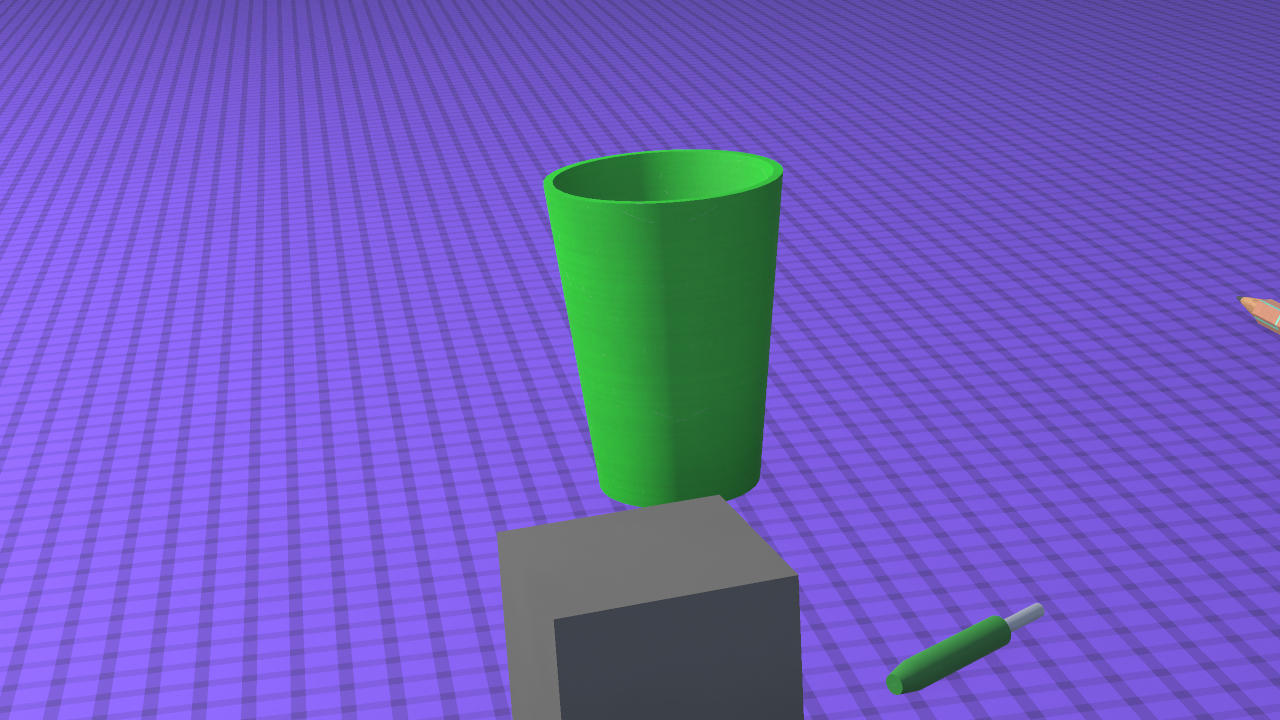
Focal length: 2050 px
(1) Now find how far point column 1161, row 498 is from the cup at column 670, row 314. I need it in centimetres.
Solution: 16.4 centimetres
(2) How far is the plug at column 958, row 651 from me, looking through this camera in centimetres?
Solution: 53.3 centimetres
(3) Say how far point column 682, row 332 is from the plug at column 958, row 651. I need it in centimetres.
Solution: 14.7 centimetres
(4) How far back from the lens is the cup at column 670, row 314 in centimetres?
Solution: 62.9 centimetres
